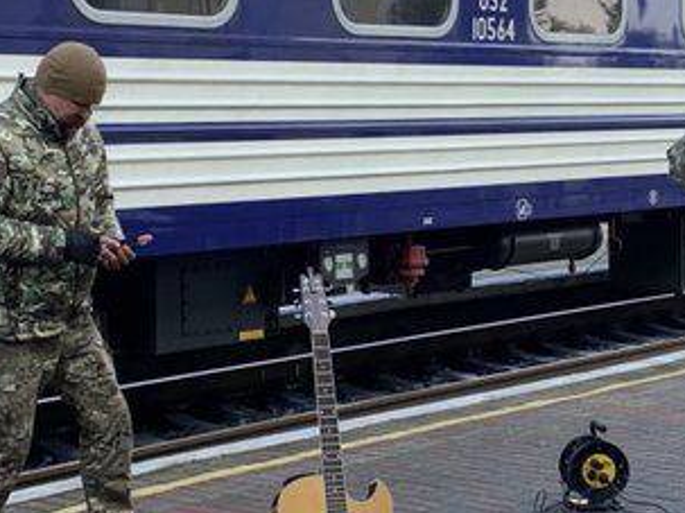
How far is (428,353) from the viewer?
32.0 ft

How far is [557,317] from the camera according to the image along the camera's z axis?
10.7m

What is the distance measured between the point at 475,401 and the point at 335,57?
204cm

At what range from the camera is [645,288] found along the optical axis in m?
11.1

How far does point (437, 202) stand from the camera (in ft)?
27.0

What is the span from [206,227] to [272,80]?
0.77 meters

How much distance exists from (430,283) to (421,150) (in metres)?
1.30

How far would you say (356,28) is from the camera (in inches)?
304

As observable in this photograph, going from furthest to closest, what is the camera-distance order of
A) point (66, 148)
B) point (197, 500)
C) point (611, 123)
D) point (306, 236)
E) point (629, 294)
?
point (629, 294), point (611, 123), point (306, 236), point (197, 500), point (66, 148)

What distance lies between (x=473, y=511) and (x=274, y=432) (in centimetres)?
173

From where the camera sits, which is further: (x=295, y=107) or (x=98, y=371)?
(x=295, y=107)

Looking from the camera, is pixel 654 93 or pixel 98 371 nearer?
pixel 98 371

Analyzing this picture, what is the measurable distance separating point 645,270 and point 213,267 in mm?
4244

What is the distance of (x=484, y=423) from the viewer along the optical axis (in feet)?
25.9

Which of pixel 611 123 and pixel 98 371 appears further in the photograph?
pixel 611 123

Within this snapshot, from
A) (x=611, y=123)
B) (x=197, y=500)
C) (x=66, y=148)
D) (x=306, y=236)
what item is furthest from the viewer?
(x=611, y=123)

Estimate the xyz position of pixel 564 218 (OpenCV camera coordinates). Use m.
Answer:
(1.26, -0.22, 9.19)

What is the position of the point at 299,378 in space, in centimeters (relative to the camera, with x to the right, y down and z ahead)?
(-24, 68, 899)

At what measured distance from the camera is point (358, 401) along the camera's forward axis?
8.44m

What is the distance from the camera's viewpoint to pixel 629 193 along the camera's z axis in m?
9.55

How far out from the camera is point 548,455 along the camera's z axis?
713cm

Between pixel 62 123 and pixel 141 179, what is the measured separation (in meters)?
1.83

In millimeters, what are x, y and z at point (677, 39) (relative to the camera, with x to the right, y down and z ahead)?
(2028, -1319, 9771)
